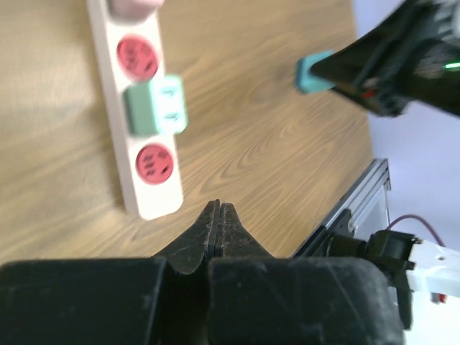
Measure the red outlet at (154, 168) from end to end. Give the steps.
Actual span ~ 3.4 cm
Opposite edges: (154, 144), (154, 183)
Span in the image = 183 - 144 = 39 px
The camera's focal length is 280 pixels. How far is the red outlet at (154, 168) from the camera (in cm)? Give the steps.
Depth = focal length * actual span / span in the image = 280 * 3.4 / 39 = 24.4 cm
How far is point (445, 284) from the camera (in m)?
0.378
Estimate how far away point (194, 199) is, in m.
0.317
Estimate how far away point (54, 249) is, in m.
0.223
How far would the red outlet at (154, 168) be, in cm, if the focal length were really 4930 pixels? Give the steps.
Depth = focal length * actual span / span in the image = 4930 * 3.4 / 39 = 429.8 cm
